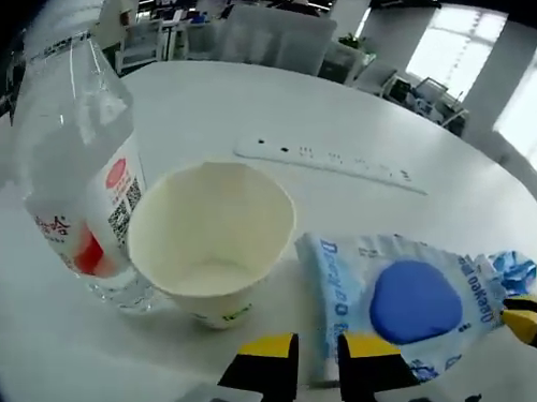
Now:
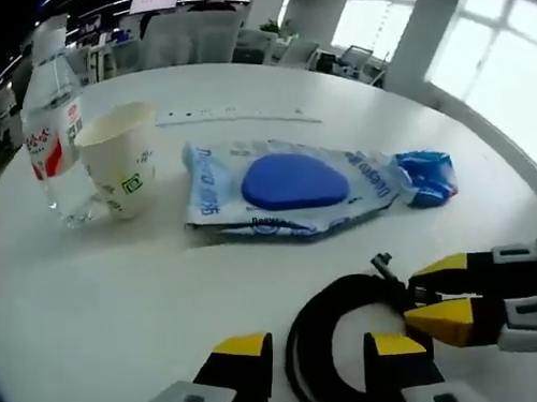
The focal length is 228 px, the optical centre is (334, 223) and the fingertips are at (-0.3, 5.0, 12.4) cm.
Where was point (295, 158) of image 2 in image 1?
[420, 267]
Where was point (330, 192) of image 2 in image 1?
[448, 320]
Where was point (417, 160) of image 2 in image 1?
[513, 276]
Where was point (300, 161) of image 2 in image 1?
[424, 273]
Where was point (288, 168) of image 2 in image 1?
[415, 285]
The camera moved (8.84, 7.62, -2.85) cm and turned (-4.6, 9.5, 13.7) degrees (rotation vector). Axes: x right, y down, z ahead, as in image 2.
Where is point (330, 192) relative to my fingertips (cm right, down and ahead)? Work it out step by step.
Same point in image 1: (448, 320)
Lens distortion: too large to triangulate
Depth ≈ 21.1 cm
Right of the camera = (x − centre x) × depth / focal length = (330 − 334) × 21.1 / 228 = -0.4 cm
Down from the camera = (y − centre y) × depth / focal length = (192 − 223) × 21.1 / 228 = -2.9 cm
Offset = (right, down, depth) − fingertips = (-0.4, -2.9, 21.1) − (-0.3, 5.0, 12.4) = (-0.1, -7.9, 8.7) cm
Between the fingers? no
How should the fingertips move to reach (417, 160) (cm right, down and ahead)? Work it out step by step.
Same point in image 1: (513, 276)
Lens distortion: too large to triangulate
Depth ≈ 28.0 cm
Right of the camera ≈ 11.0 cm
Down from the camera ≈ -8.4 cm
Offset = (right, down, depth) − fingertips = (11.0, -8.4, 28.0) − (-0.3, 5.0, 12.4) = (11.3, -13.4, 15.6) cm
Between the fingers? no
